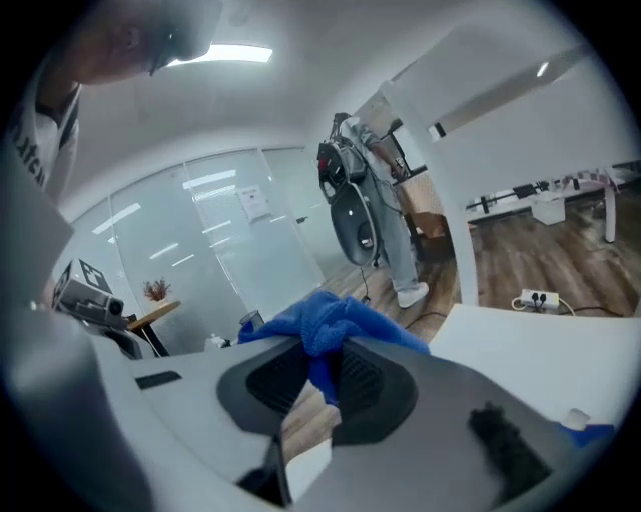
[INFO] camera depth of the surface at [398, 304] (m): 0.97
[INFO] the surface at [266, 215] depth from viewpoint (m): 1.92
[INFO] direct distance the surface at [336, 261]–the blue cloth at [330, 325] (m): 2.37
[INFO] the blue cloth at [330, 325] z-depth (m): 0.09
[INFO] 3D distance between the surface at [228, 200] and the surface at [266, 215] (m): 0.53
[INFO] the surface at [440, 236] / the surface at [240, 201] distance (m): 2.56
